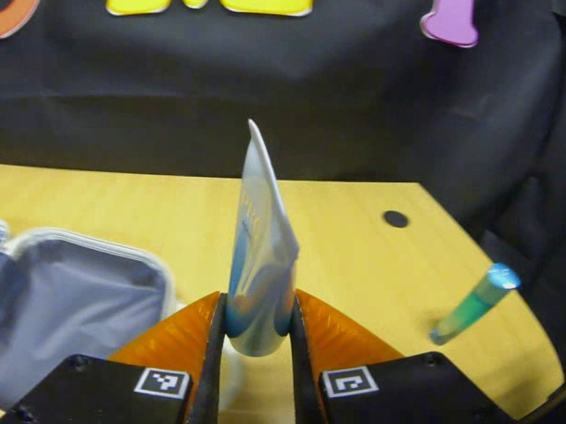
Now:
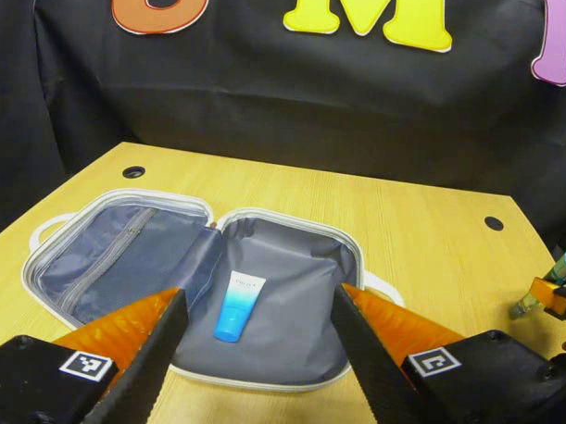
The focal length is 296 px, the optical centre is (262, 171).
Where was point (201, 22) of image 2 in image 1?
[33, 21]
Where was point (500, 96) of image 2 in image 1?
[382, 63]
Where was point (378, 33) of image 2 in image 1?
[215, 3]
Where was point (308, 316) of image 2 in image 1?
hidden
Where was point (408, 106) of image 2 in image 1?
[259, 86]
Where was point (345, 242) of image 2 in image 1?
[156, 267]
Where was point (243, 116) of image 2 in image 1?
[74, 120]
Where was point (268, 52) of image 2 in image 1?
[91, 43]
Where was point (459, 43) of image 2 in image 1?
[320, 4]
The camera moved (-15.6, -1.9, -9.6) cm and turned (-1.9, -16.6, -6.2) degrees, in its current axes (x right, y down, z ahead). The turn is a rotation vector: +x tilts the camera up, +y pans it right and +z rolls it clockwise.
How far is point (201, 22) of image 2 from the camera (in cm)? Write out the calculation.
Same point in image 1: (33, 21)
Lens distortion: too large to triangulate
Estimated depth: about 57.2 cm
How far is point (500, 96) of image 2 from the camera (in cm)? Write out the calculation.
Same point in image 1: (382, 63)
Lens distortion: too large to triangulate
Estimated depth: about 49.3 cm
